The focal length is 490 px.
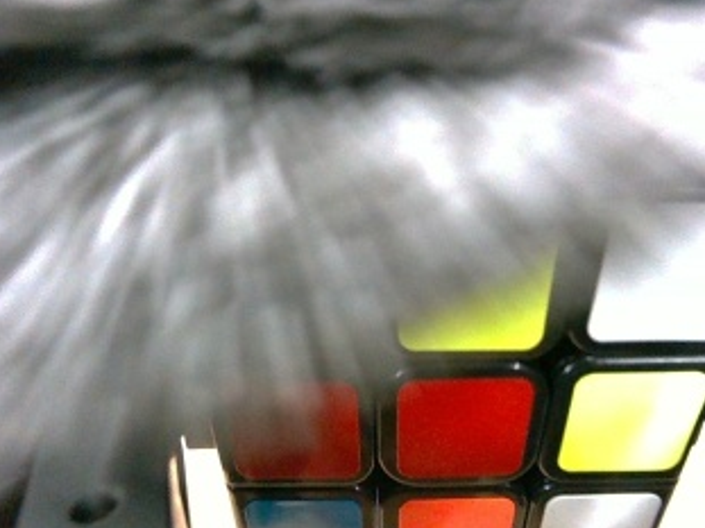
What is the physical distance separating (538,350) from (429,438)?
0.024 meters

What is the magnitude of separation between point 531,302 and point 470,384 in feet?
0.054

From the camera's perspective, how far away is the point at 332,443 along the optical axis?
8.4 centimetres

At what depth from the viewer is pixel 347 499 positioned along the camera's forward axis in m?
0.088

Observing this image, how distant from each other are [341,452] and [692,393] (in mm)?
61

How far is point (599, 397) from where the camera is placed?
0.080 meters

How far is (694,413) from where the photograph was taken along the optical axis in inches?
3.17

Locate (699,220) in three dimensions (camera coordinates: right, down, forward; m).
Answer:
(0.051, -0.006, 0.069)

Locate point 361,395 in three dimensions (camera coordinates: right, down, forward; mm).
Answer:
(2, 21, 80)

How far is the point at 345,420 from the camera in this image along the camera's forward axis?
8.2 cm

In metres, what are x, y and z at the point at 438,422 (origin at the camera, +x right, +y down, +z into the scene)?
(0.015, 0.027, 0.082)

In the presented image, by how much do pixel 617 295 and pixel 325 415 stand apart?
51 mm

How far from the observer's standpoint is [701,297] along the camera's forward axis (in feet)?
0.241

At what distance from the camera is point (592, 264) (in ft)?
0.238

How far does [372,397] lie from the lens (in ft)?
0.262

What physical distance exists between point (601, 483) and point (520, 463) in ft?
0.055

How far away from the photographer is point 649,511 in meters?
0.088
